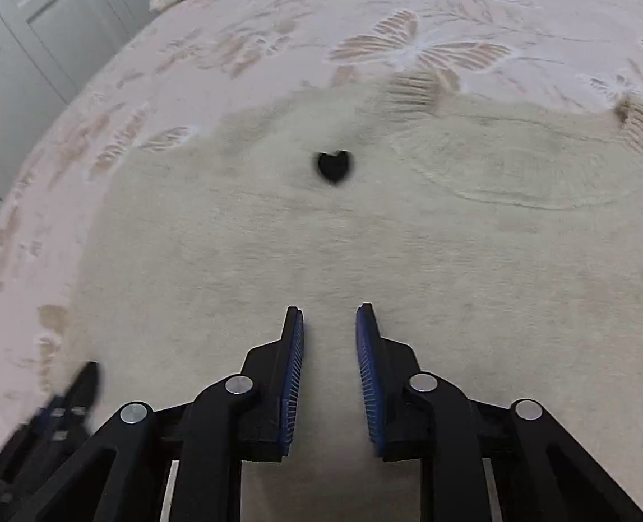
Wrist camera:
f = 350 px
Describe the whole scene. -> A cream knitted garment with a small dark heart on it is spread out on a pale pink cloth with a leafy floral pattern. Two black gripper jaws with blue ridged pads reach in from the bottom, and another dark mechanical part is visible at the lower left. A pale panelled surface shows in the top left corner.
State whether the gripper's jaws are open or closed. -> Open, with nothing between them
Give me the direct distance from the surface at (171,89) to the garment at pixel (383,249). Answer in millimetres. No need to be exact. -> 287 millimetres
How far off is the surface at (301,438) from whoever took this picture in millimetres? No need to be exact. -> 124 millimetres
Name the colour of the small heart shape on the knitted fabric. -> The small heart shape is black.
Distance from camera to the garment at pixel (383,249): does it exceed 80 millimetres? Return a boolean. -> true
